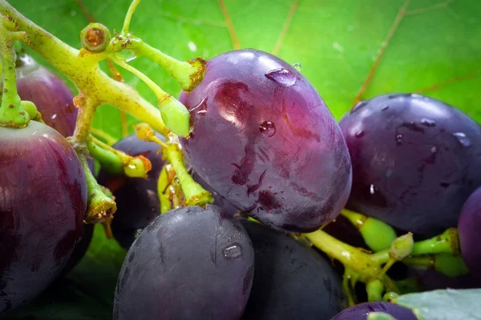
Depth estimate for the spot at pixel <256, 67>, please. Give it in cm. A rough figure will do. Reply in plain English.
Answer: Roughly 9 cm from the viewpoint.
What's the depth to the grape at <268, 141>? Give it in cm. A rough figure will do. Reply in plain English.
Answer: It's roughly 8 cm from the lens.
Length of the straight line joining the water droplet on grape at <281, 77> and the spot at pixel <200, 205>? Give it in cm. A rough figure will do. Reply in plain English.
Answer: About 2 cm.
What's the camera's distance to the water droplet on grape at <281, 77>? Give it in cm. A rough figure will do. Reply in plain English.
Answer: Around 9 cm.
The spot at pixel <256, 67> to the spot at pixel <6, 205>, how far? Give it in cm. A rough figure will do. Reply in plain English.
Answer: 3 cm or so.
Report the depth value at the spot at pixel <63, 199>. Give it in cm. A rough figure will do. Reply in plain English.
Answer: I'd say 9 cm.
